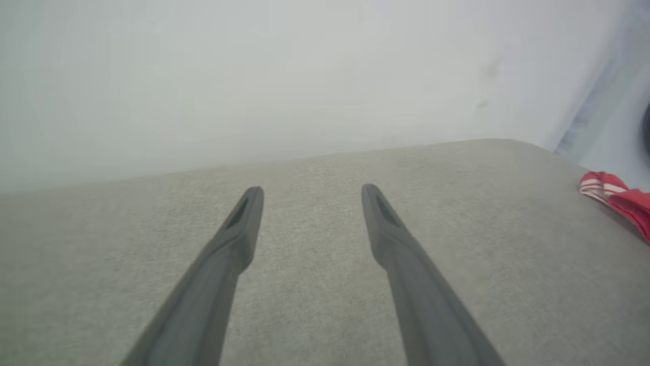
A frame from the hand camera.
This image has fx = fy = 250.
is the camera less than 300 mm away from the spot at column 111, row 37 No.
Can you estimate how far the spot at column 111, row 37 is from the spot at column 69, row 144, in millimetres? Just about 203 mm.
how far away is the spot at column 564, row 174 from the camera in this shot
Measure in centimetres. Roughly 38.9 cm from the viewpoint.
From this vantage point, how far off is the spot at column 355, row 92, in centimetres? It's roughly 54.3 cm from the lens.
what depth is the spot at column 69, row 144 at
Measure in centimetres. Its depth is about 41.5 cm.
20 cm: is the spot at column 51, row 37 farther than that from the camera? Yes.
